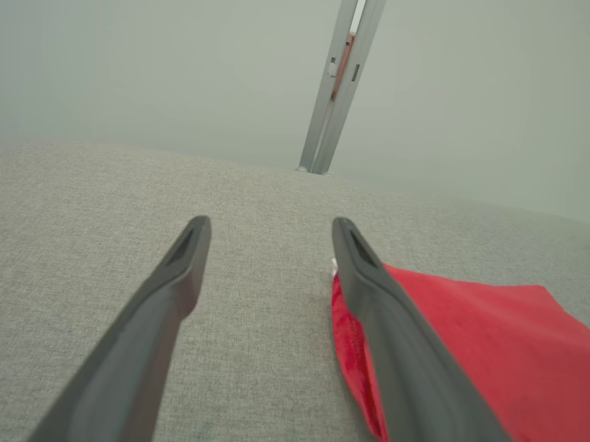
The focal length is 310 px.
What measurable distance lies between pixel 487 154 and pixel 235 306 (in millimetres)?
832

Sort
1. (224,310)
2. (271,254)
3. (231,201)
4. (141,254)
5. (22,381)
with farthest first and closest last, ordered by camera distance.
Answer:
(231,201) → (271,254) → (141,254) → (224,310) → (22,381)

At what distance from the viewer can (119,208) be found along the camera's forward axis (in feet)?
0.908

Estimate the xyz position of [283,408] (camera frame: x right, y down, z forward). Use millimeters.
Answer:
(-7, 110, 180)

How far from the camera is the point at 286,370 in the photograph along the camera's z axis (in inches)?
7.77

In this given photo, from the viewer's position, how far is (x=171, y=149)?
711 millimetres

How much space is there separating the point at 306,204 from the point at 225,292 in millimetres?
169

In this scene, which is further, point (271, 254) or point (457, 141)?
point (457, 141)

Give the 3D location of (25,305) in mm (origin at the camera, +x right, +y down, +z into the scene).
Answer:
(-179, 57, 179)

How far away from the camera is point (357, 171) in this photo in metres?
0.801

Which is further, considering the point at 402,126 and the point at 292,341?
the point at 402,126

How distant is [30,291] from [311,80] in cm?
63.6

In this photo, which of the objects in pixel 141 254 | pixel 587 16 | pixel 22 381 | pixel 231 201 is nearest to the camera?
pixel 22 381

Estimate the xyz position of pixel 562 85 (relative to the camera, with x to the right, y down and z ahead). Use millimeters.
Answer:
(621, -316, 731)

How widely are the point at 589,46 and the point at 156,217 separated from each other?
3.164 ft

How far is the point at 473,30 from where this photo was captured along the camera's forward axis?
2.093ft

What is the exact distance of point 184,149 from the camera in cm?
71.4

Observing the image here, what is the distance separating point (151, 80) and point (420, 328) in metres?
0.728

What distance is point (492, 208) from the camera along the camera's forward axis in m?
0.516

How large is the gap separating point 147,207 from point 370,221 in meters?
0.248

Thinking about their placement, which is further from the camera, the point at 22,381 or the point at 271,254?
the point at 271,254

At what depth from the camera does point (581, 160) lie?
86.8 centimetres

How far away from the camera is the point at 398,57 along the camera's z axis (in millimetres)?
651
